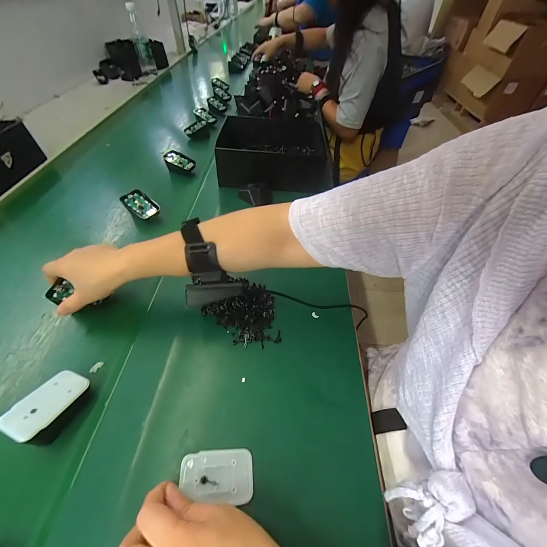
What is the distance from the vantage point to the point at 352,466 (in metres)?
0.257

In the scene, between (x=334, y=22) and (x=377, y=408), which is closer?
(x=377, y=408)

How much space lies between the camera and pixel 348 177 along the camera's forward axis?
108.6cm

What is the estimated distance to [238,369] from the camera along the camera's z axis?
32.2 centimetres

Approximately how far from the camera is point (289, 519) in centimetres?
23.5

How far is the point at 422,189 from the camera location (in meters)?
0.206

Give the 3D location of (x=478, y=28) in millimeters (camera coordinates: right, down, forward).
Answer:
(1349, -1609, 1699)

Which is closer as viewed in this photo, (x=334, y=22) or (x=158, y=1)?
(x=334, y=22)

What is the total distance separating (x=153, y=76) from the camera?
3.343 feet

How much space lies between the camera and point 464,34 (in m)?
1.797

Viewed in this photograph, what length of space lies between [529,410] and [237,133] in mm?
668

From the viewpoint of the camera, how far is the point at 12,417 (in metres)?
0.246

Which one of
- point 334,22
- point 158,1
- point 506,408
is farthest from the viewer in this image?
point 158,1

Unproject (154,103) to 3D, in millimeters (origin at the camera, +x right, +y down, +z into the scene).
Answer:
(-493, -704, 1073)

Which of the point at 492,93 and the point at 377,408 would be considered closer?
the point at 377,408

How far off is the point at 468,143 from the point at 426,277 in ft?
0.368

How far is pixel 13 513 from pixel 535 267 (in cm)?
85.5

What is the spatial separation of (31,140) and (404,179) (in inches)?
30.41

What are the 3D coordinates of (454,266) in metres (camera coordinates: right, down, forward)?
(0.139, -0.005, 0.198)

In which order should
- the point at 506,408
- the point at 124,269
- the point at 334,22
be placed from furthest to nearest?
1. the point at 334,22
2. the point at 124,269
3. the point at 506,408

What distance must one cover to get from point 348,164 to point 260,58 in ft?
1.960

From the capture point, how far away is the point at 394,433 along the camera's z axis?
0.289m

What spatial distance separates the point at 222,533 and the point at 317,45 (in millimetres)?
1501
